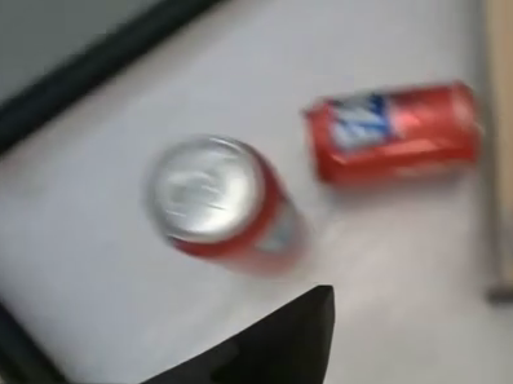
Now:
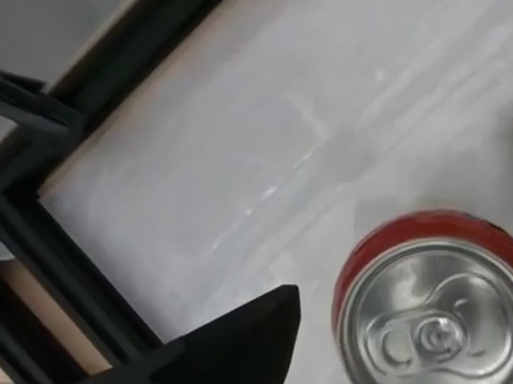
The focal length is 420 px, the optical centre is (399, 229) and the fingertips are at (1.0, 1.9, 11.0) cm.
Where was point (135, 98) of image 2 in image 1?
[25, 147]
